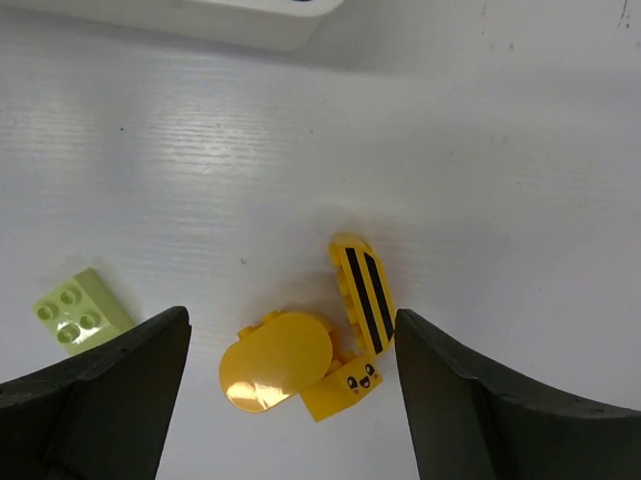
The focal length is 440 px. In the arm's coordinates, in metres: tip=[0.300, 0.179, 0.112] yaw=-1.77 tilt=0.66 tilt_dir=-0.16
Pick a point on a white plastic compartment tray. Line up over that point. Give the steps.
White plastic compartment tray: at (276, 24)
Going straight down, the gripper lands at: (302, 260)
Offset right in the image ≈ -0.013 m
Offset up in the image ≈ 0.120 m
Image right, in the arm's axes = (cos(yaw), sin(yaw)) = (cos(-1.77), sin(-1.77)) = (-0.198, -0.980)
Image up, in the arm's axes = (-sin(yaw), cos(yaw)) = (0.980, -0.198)
Move = offset right × image right + offset up × image up = -0.013 × (-0.198, -0.980) + 0.120 × (0.980, -0.198) = (0.120, -0.011) m
Goal = tip + move = (0.300, 0.179) + (0.120, -0.011) = (0.420, 0.168) m
Distance to move = √(0.120² + (-0.011)²) = 0.121 m
Already lined up (within 0.02 m)? 0.121 ≥ 0.02, so no
